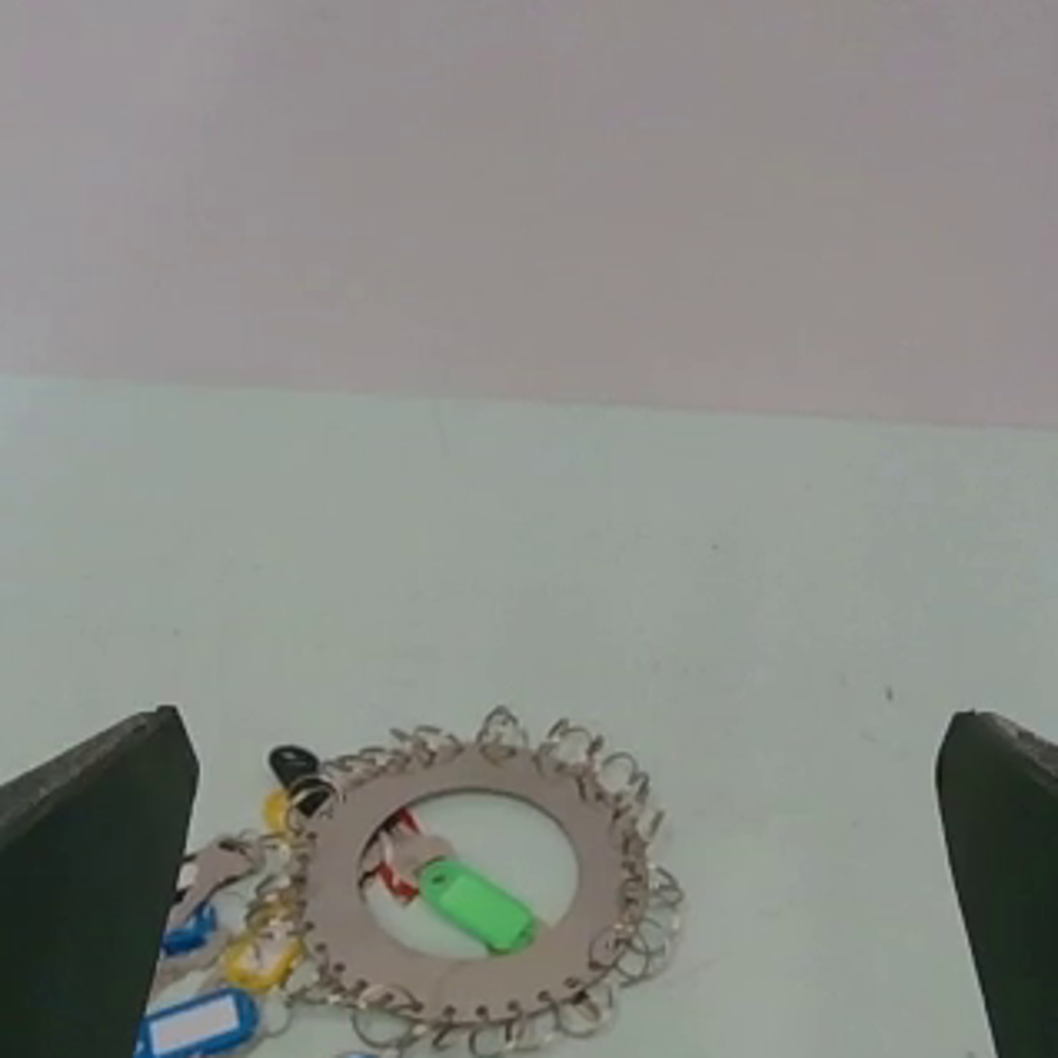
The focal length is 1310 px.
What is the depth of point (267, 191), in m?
0.72
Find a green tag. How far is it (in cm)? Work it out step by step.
Position in the image: (467, 899)
Edges: (422, 870), (528, 940)
Size in pixels = √((528 - 422)² + (940 - 870)²) = 127 px
True size ≈ 5.0 cm
Distance = focal length · true size / size in pixels = 1310 · 5.0 / 127 = 51.6 cm
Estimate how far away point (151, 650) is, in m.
0.61
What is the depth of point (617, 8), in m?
0.63
